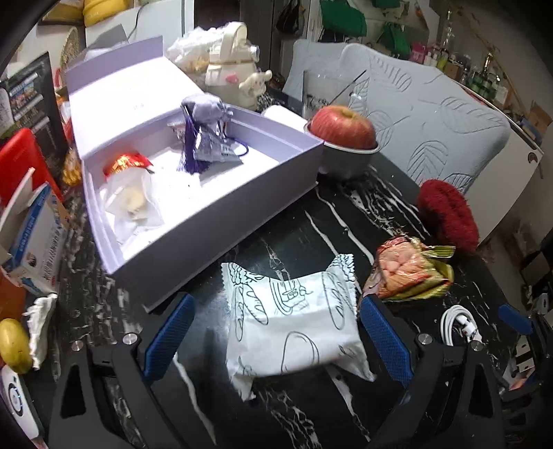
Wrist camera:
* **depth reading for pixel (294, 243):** 190 mm
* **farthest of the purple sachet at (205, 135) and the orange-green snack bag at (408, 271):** the purple sachet
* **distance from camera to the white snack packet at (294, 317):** 98 mm
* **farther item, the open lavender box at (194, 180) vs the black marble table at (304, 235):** the open lavender box
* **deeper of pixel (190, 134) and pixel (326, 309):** pixel (190, 134)
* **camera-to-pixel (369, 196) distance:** 240 mm
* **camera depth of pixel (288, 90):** 786 mm
